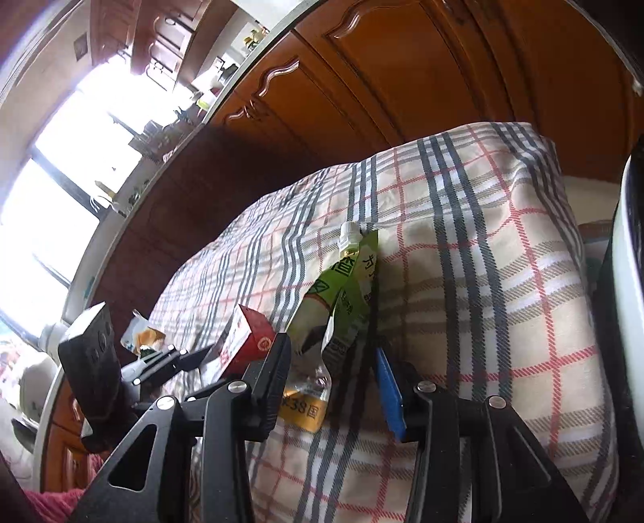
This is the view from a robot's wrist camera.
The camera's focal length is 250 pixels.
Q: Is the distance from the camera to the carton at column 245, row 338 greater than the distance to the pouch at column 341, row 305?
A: yep
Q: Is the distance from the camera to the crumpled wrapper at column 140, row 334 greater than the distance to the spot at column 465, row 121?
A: nope
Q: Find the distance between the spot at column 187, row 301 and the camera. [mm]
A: It's roughly 392mm from the lens.
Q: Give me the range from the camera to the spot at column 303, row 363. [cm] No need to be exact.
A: 13cm, roughly.
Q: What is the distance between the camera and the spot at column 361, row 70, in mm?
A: 490mm or so.
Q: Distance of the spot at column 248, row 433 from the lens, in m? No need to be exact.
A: Its depth is about 0.06m.
